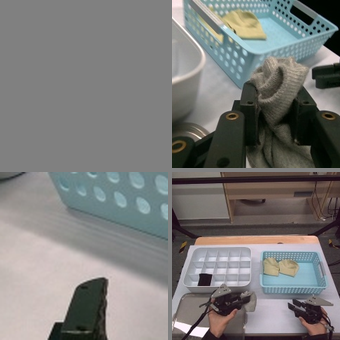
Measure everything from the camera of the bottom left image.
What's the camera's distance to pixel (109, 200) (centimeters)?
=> 18.0 cm.
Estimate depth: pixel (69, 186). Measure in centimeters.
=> 19.7 cm.
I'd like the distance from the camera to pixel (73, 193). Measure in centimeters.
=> 20.1 cm.
